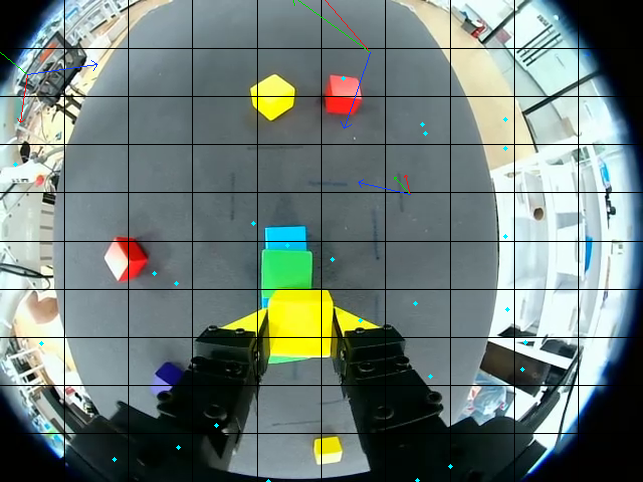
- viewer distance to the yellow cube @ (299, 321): 9.3 cm
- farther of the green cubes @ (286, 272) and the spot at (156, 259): the spot at (156, 259)
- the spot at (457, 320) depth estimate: 19.7 cm
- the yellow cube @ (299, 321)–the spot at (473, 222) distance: 24.5 cm
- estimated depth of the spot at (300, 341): 9.3 cm
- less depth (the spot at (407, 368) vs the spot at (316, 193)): the spot at (407, 368)
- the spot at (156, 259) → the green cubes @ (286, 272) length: 14.0 cm
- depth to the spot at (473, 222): 20.6 cm
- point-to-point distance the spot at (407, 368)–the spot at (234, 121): 23.0 cm
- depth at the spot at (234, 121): 18.2 cm
